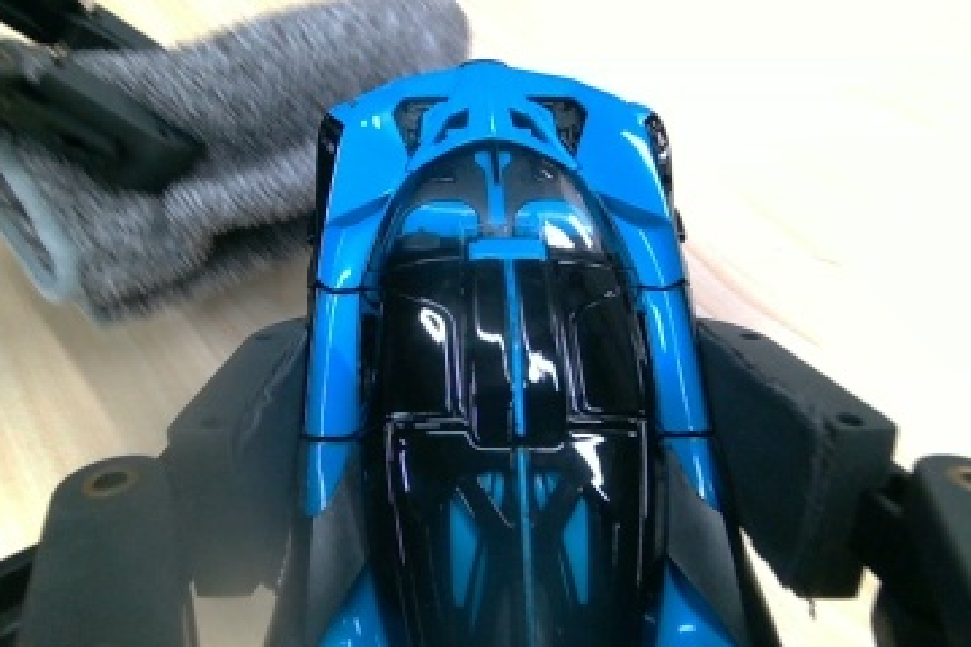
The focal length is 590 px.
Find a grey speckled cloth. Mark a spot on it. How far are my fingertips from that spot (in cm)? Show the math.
Where the fingertips would meet: at (492, 367), depth: about 11.2 cm
Grey speckled cloth: at (120, 249), depth: about 14.8 cm
Ahead = object depth - fingertip depth = 14.8 - 11.2 = 3.6 cm
Right of the fingertips: about -9.2 cm
Down from the fingertips: about -2.7 cm
Distance = sqrt(ahead^2 + right^2 + down^2) = sqrt(3.6^2 + (-9.2)^2 + (-2.7)^2) = 10.2 cm
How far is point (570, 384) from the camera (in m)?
0.077
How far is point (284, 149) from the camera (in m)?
0.159
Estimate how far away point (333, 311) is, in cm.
8.3
